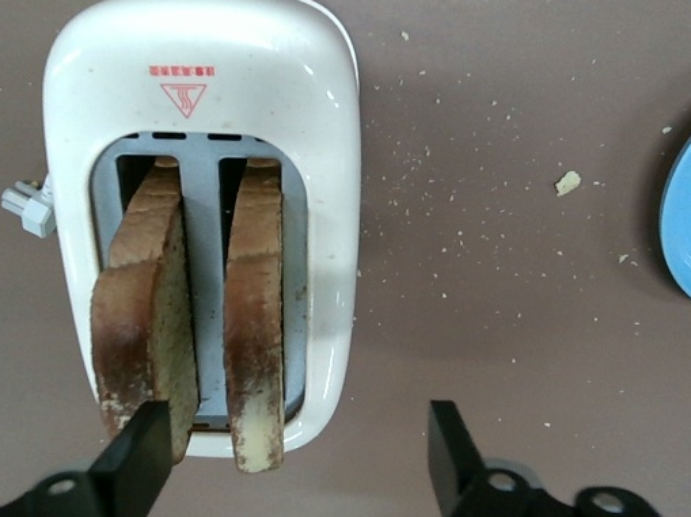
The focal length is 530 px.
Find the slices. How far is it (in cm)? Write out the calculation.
Location: (254, 296)
Edges: (224, 318), (281, 318)
Size in pixels = 281 − 224 = 57 px
True size ≈ 1.8 cm
Depth = focal length × true size ÷ size in pixels = 530 × 1.8 ÷ 57 = 16.7 cm
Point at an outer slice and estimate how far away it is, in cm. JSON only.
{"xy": [145, 310], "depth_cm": 17.3}
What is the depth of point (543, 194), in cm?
38.3
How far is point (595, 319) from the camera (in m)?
0.423
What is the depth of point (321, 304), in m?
0.230
